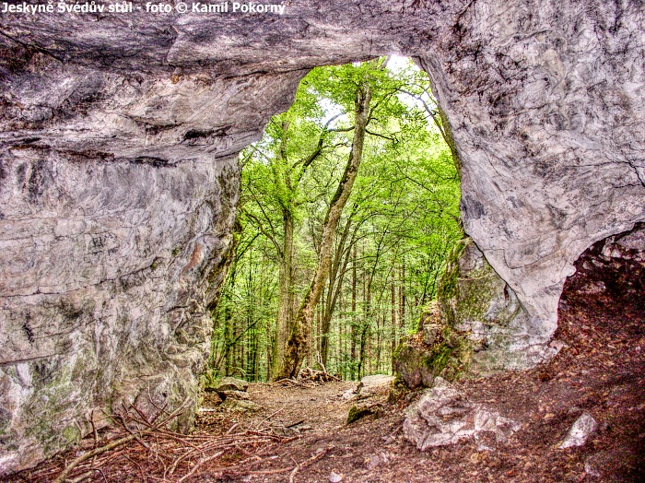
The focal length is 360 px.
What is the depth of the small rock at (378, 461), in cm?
369.5
